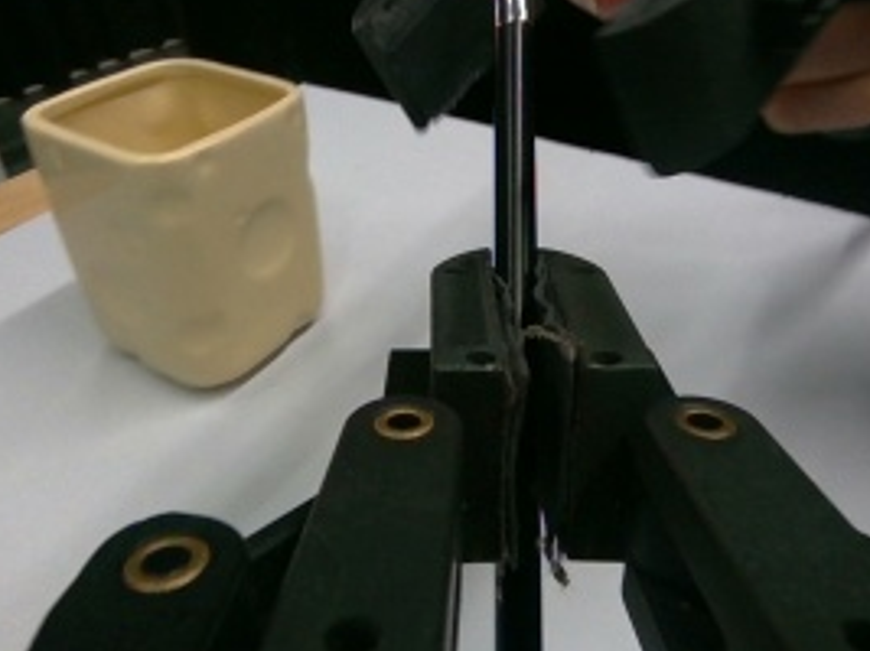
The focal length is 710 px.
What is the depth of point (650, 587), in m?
0.075
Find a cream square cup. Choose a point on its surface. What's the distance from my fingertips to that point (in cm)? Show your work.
Where the fingertips would meet: at (506, 337), depth ≈ 11.4 cm
Cream square cup: at (180, 226), depth ≈ 24.5 cm
Forward = object depth - fingertip depth = 24.5 - 11.4 = 13.1 cm
Right of the fingertips ≈ -10.2 cm
Down from the fingertips ≈ -3.0 cm
Straight-line distance = √(forward² + right² + down²) = √(13.1² + (-10.2)² + (-3.0)²) = 16.9 cm
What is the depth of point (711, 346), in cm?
32.8
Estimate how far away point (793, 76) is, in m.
0.168
